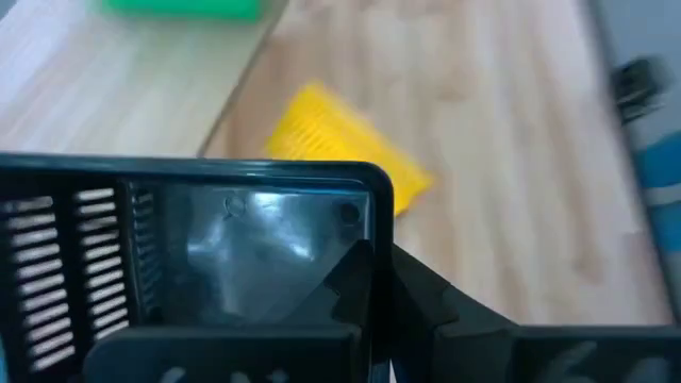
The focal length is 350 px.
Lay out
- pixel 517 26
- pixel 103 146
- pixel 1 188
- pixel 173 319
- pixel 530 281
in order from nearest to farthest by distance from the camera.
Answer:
pixel 1 188, pixel 173 319, pixel 103 146, pixel 530 281, pixel 517 26

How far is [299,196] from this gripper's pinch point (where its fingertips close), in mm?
46

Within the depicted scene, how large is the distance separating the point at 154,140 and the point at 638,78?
531mm

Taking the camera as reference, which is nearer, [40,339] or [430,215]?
[40,339]

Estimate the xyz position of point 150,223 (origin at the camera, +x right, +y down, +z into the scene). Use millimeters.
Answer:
(-92, 14, 163)

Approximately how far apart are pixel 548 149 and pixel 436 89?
16.1 centimetres

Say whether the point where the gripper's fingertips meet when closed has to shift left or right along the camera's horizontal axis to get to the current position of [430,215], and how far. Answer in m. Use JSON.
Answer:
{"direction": "right", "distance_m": 0.093}

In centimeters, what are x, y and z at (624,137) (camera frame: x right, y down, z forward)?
(36.6, -7.5, 44.5)

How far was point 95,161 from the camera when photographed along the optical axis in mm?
101

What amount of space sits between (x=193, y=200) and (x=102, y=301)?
65 millimetres

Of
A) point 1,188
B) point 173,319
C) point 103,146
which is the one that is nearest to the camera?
point 1,188

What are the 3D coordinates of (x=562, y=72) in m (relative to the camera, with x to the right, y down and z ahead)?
(0.299, -0.167, 0.466)

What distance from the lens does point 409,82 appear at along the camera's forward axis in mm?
452

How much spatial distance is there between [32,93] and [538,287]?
51.6 centimetres

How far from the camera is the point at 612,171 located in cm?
43.2

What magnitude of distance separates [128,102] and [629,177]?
1.828 ft

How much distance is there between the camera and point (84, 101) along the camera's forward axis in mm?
265

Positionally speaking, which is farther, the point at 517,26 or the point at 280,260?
the point at 517,26

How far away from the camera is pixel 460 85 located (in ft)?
1.489

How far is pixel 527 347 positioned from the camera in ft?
0.115

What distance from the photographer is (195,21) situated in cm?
28.6

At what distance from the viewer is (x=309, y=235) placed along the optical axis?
142 millimetres

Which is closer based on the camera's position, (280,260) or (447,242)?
(280,260)

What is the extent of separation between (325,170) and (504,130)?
1.371 ft

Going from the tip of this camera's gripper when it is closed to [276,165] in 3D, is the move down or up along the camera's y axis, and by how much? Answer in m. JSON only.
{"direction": "up", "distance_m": 0.027}

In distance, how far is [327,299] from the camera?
6.7cm

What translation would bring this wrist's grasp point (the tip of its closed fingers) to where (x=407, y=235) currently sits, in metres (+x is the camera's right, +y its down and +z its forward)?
(0.064, 0.028, 0.290)
